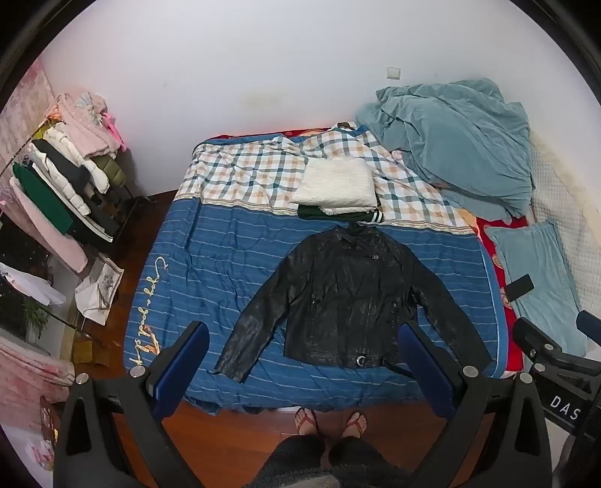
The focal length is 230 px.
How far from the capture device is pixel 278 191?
100.4 centimetres

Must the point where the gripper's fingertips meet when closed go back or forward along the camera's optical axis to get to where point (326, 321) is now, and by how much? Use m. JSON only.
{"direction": "forward", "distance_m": 0.532}

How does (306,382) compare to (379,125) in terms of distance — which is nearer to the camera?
(306,382)

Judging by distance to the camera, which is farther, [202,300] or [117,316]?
[117,316]

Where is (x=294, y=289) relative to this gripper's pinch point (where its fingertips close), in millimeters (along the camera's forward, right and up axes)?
(600, -23, -78)

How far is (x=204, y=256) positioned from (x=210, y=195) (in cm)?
35.2

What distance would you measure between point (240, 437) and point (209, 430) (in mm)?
168

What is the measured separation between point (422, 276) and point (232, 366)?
0.677m

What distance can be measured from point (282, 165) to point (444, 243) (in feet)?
2.755

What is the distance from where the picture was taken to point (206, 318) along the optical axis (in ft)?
2.294

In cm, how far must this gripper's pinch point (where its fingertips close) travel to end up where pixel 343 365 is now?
54.2

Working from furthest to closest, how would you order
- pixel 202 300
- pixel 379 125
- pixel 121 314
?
1. pixel 121 314
2. pixel 379 125
3. pixel 202 300

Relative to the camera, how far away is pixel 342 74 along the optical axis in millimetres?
988

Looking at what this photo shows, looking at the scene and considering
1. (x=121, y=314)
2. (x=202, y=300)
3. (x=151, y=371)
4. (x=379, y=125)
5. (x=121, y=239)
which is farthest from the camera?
(x=121, y=239)

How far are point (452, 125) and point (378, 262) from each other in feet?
2.402

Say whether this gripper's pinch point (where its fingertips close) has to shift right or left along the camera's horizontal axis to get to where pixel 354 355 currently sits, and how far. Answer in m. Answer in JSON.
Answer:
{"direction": "right", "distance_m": 0.148}

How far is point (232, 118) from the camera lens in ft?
4.040

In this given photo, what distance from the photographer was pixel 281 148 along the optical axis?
118.0cm

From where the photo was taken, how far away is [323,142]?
113.1cm

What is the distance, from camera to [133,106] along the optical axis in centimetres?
102.7

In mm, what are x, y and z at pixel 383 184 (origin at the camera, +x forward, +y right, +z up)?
(956, 368, 313)

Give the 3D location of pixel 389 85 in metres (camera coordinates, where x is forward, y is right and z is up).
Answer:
(1.006, 0.511, 0.986)

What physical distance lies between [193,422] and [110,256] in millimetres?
1424

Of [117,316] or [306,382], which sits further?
[117,316]

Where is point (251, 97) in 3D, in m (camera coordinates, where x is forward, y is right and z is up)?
(1.120, -0.299, 0.932)

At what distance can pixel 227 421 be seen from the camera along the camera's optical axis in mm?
867

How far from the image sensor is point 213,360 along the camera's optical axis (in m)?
0.620
